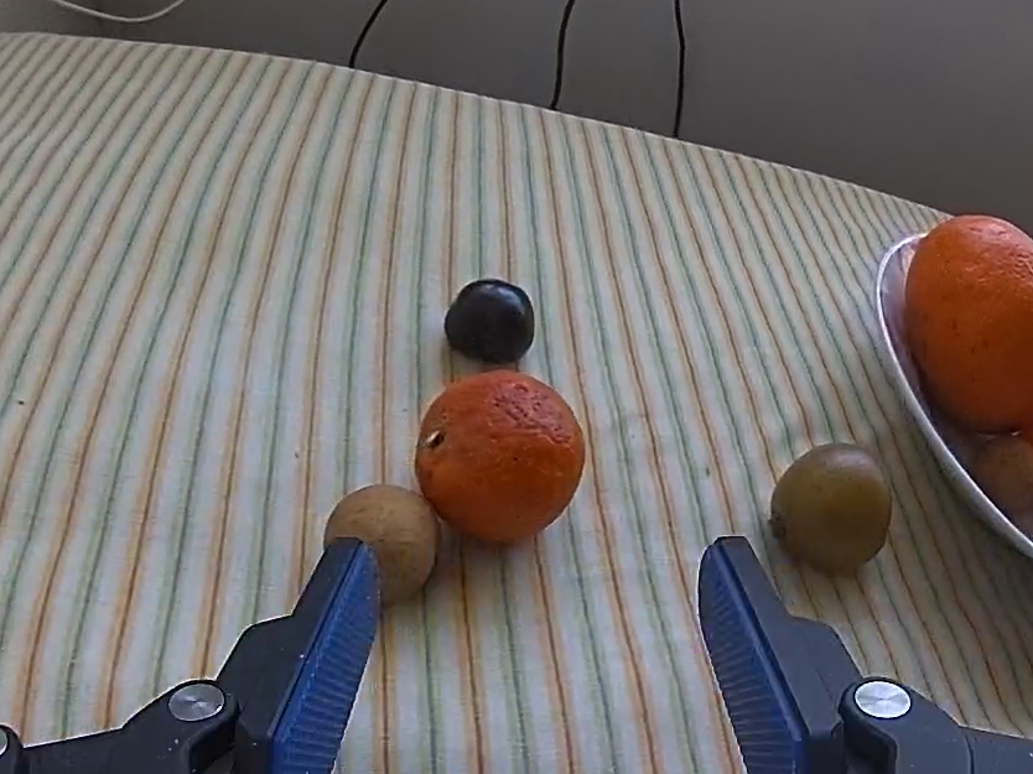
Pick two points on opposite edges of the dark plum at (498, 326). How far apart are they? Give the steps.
Real size ≈ 2.5 cm
Endpoints: (448, 306), (533, 340)
Size in pixels = √((533 − 448)² + (340 − 306)²) = 92 px
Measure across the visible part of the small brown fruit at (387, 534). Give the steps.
Real size ≈ 2.3 cm
Endpoints: (345, 496), (430, 574)
Size in pixels = √((430 − 345)² + (574 − 496)²) = 115 px
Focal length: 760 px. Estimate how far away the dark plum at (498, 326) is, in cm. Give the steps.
Distance from the camera = focal length × real size ÷ size in pixels = 760 × 2.5 ÷ 92 = 20.7 cm
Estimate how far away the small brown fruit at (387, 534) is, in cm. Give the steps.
Distance from the camera = focal length × real size ÷ size in pixels = 760 × 2.3 ÷ 115 = 15.2 cm
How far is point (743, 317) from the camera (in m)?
0.255
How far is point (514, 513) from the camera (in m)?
0.157
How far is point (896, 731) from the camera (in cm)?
6.8
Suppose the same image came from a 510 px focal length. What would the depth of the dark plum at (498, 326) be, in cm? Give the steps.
Distance from the camera = focal length × real size ÷ size in pixels = 510 × 2.5 ÷ 92 = 13.9 cm
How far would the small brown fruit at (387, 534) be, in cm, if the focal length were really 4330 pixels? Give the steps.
Distance from the camera = focal length × real size ÷ size in pixels = 4330 × 2.3 ÷ 115 = 86.6 cm
